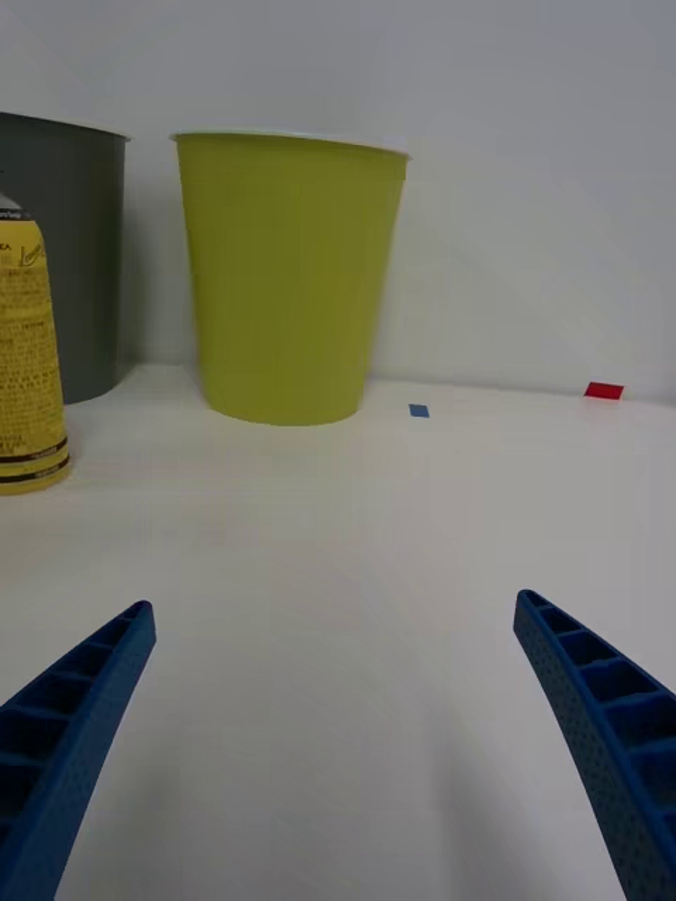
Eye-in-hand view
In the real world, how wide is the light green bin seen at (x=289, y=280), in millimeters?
170mm
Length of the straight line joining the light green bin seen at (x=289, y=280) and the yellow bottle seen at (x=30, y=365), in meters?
0.205m
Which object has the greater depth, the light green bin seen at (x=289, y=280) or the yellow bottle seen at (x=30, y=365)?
The light green bin
